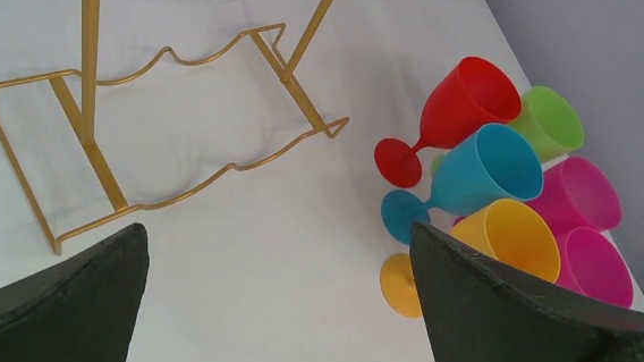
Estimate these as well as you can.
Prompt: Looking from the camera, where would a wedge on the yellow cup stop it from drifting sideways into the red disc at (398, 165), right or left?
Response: left

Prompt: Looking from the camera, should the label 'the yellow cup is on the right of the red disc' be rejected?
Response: no

